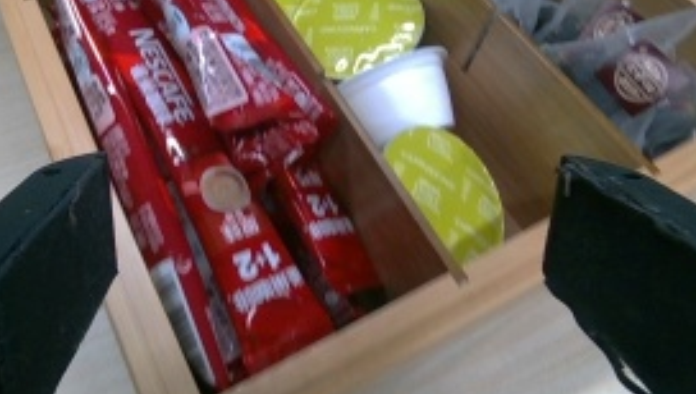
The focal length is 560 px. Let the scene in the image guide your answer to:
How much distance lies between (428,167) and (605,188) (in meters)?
0.102

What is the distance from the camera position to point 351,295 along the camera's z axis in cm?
17.2

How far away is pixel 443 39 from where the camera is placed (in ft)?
0.716

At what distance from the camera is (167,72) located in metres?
0.168

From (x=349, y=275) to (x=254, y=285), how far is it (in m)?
0.037

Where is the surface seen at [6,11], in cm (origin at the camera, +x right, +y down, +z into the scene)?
(-10.8, -5.8, 16.0)

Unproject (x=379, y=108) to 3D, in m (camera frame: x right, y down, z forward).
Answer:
(0.011, -0.031, 0.197)

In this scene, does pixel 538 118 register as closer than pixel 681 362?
No

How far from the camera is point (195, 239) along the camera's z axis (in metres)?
0.153

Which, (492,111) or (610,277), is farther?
(492,111)

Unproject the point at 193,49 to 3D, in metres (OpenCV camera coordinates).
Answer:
(-0.043, -0.041, 0.148)

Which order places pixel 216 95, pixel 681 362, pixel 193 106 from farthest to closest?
pixel 193 106 > pixel 216 95 > pixel 681 362

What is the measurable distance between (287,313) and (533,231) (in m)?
0.067

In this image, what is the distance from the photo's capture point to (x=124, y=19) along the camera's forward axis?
0.566 ft

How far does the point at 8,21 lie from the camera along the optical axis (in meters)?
0.158

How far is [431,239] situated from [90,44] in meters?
0.115

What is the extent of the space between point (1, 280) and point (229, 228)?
0.298ft

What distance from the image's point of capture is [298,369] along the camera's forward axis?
126 mm

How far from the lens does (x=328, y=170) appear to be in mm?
183

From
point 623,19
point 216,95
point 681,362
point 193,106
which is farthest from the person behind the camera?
point 623,19

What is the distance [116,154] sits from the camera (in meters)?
0.153

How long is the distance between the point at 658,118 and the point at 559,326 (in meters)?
0.083

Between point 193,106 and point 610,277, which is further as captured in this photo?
point 193,106
